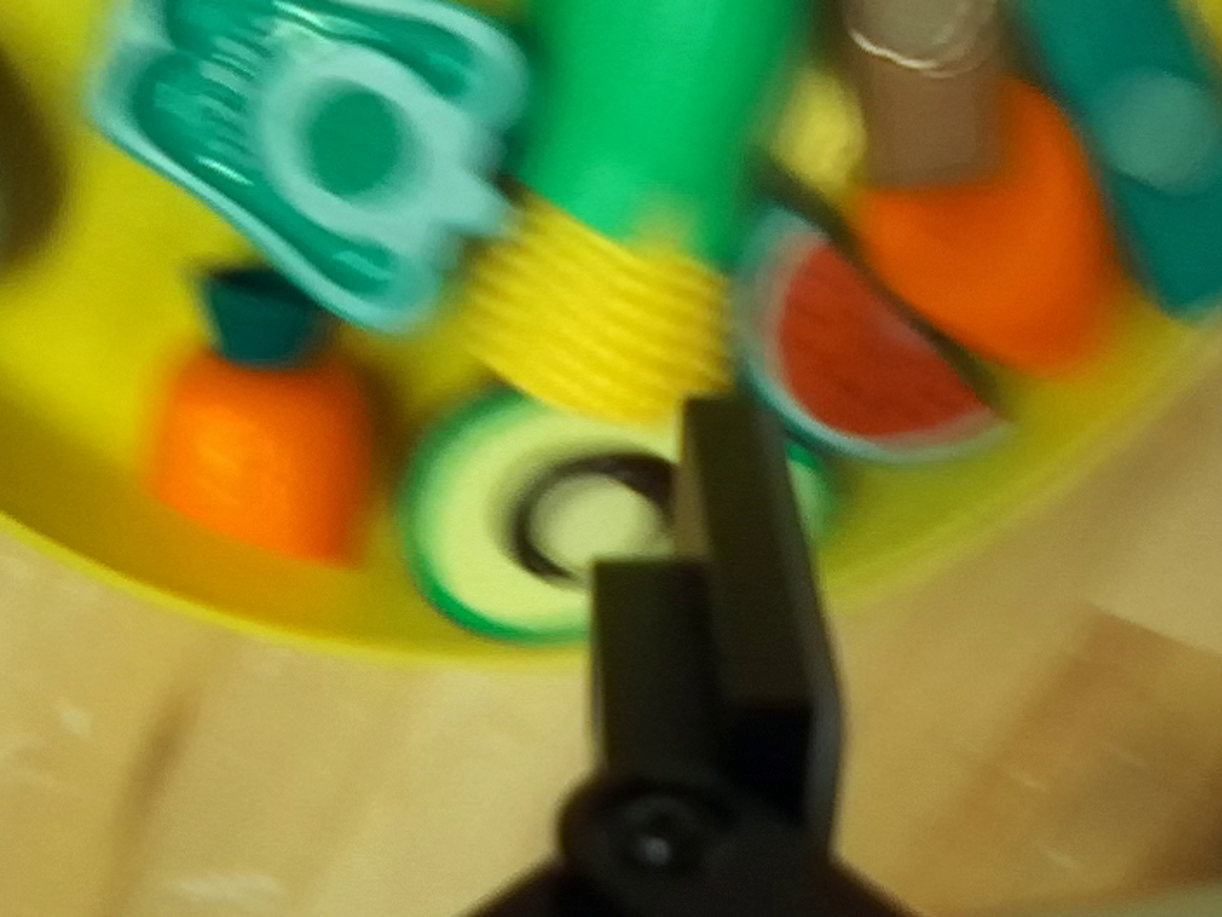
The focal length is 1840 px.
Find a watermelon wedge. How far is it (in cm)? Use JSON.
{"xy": [862, 347], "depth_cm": 27.7}
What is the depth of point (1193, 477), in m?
0.325
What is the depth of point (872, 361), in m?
0.278
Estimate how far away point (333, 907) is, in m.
0.367
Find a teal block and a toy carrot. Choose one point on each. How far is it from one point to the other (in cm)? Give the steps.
Teal block: at (1162, 130), depth ≈ 25.6 cm
Toy carrot: at (264, 455), depth ≈ 26.8 cm
Difference across the image ≈ 13.4 cm
Depth difference = 26.8 − 25.6 = 1.2 cm
Distance = √(difference across the image² + depth difference²) = √(13.4² + 1.2²) = 13.5 cm
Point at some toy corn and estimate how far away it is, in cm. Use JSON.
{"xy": [659, 9], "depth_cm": 24.0}
